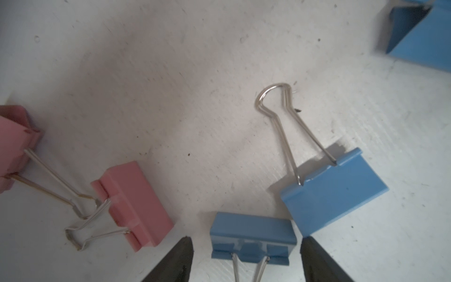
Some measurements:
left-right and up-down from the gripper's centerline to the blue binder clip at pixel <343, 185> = Right: 5.8 cm, up: 3.2 cm.
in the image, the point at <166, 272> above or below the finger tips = Below.
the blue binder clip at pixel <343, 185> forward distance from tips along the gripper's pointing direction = 0.9 cm.
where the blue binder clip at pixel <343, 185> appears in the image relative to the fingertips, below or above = Above.
